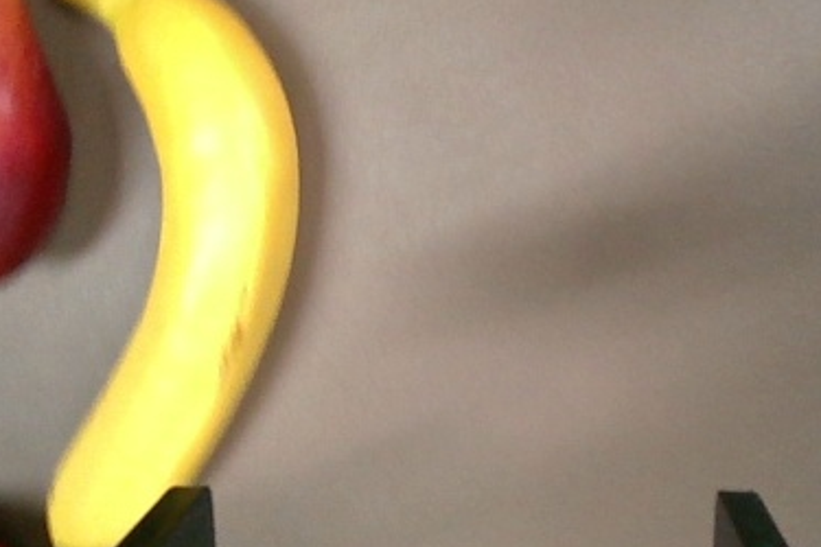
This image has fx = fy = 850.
If the banana @ (206, 84) were pushed directly away from the centre of the photo, which way would it move in the image, right or left?

Left

In the picture, is moving to the banana @ (206, 84) from the centre a move towards or away from the left edge?

Towards

